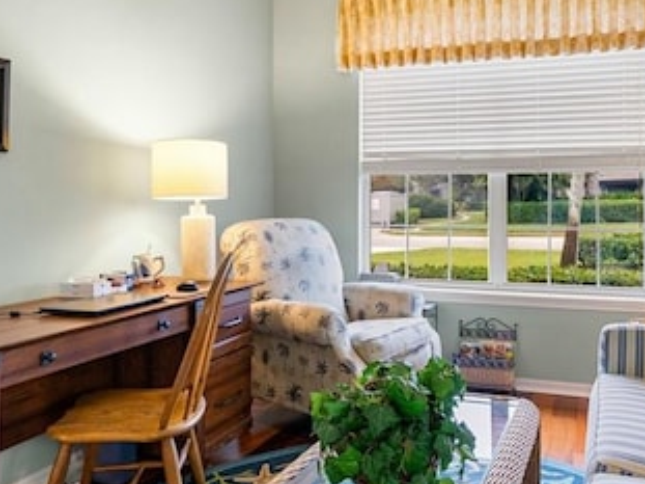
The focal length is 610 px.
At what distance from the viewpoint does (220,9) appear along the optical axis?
3575mm

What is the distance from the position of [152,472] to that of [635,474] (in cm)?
189

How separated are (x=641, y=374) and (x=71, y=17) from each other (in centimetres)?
271

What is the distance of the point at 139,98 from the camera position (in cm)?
302

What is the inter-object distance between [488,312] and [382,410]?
236 centimetres

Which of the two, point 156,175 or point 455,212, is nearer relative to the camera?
point 156,175

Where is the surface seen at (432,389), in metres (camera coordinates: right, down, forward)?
(0.27, 0.35, 1.50)

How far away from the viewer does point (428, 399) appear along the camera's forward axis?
4.86 feet

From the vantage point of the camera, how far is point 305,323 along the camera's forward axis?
2.83m

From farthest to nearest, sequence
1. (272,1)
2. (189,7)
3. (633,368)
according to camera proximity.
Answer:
(272,1) > (189,7) > (633,368)

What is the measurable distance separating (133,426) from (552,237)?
2526 mm

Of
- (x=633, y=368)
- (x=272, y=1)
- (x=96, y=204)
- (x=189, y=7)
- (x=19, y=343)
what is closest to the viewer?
(x=19, y=343)

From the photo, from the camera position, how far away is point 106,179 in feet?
9.38

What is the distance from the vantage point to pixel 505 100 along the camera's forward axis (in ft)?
11.6

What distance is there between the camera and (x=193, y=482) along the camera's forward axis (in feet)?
8.48

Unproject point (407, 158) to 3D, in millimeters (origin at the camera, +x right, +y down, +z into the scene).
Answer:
(554, -532, 3848)

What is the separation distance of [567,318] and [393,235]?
121cm

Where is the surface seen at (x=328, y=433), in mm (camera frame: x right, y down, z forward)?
(24, 437, 1470)

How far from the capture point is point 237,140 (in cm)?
379

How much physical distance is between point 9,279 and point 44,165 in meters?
0.46

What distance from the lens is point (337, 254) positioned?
372cm

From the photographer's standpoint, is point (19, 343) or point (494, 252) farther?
point (494, 252)

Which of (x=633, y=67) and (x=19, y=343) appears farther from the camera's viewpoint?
(x=633, y=67)
